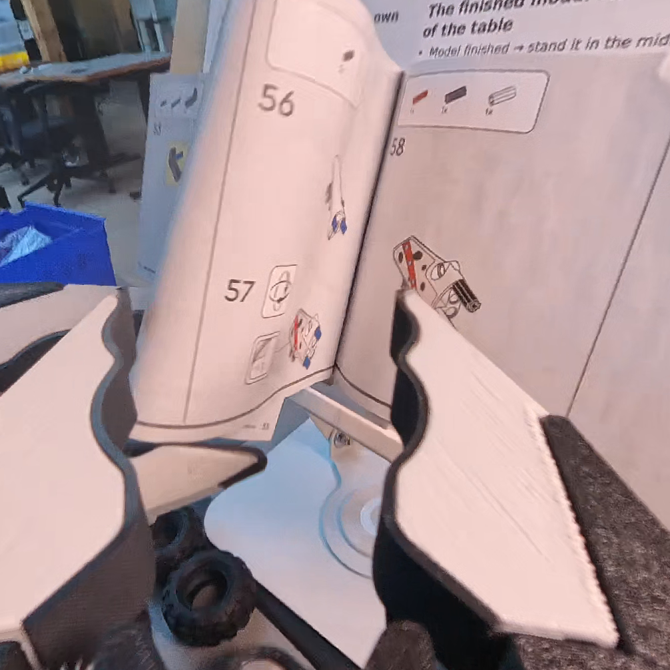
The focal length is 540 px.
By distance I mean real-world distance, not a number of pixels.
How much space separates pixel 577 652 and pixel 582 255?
0.132 m

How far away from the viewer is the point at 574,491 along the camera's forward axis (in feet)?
0.271

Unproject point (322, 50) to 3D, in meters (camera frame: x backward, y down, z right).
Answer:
(-0.139, -0.073, -0.004)

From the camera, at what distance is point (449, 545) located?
7.2 cm

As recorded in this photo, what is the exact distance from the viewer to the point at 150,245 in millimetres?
335

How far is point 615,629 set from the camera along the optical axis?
6.5 centimetres

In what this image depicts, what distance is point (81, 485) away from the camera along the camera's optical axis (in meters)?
0.073

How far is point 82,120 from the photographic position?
3.443 meters

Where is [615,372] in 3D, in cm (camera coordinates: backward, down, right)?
(-16.6, 1.1, 7.9)

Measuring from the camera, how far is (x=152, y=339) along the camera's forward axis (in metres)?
0.141

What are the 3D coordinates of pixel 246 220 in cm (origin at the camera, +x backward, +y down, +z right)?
(-14.2, -3.1, -2.5)

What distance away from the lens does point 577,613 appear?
6.6 centimetres

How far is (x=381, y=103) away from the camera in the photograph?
20.9 centimetres
